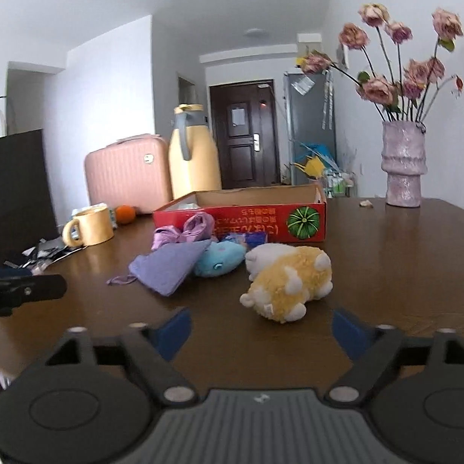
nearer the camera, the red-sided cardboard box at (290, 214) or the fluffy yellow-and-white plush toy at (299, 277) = fluffy yellow-and-white plush toy
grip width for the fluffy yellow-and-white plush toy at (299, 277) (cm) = 5.3
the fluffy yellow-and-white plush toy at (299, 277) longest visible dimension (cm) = 9.5
